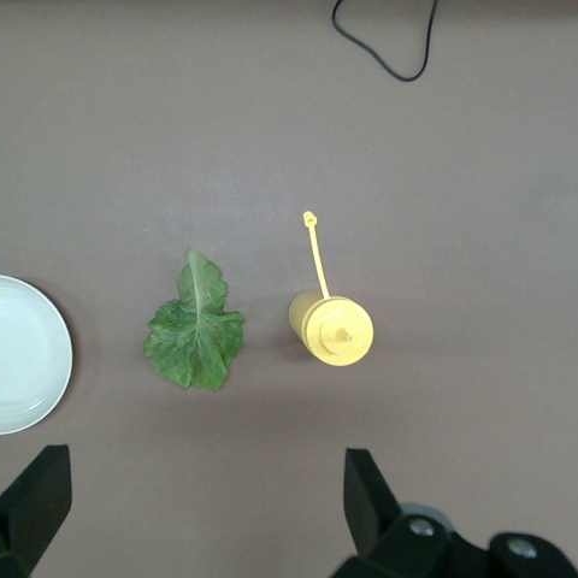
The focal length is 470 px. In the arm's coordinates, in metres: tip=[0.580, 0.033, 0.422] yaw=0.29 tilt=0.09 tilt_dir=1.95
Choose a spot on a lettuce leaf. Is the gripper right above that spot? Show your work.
Lettuce leaf: pixel (193, 343)
Spot straight below the gripper: (233, 331)
Error right in the picture: about -0.050 m
Error up in the picture: about -0.013 m
Picture right, in the arm's axes = (cos(yaw), sin(yaw)) = (cos(0.29), sin(0.29)) = (0.958, 0.286)
Picture up, in the arm's axes = (-sin(yaw), cos(yaw)) = (-0.286, 0.958)
Move = error right * picture right + error up * picture up = -0.050 * (0.958, 0.286) + (-0.013) * (-0.286, 0.958) = (-0.044, -0.027) m
New position = tip + move = (0.580, 0.033) + (-0.044, -0.027) = (0.536, 0.006) m
Length of the move = sqrt((-0.044)^2 + (-0.027)^2) = 0.052 m
Lined up (within 0.02 m)? 0.052 >= 0.02, so no
